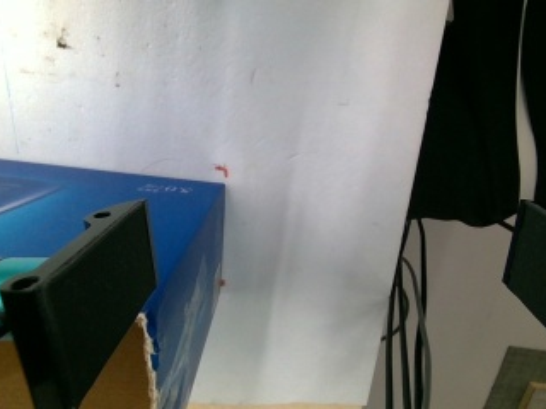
Question: Can you tell how far the blue box at x=63, y=200 is from the camera (m)? No need to be exact.
Answer: 0.22 metres

Question: distance from camera to the spot at pixel x=302, y=299 (m)? No need to be exact.
Answer: 0.31 metres

Question: Depth to the spot at pixel x=63, y=142, please. Use m. No need to be exact.
Answer: 0.28 metres

Question: how far away is the spot at pixel x=372, y=190 from the camera in this shot
Use m. No need to be exact.
Answer: 0.28 metres

Question: Please give distance of the blue box at x=63, y=200 from the spot at pixel x=302, y=299. Use m. No need to be exact.
Answer: 0.19 metres

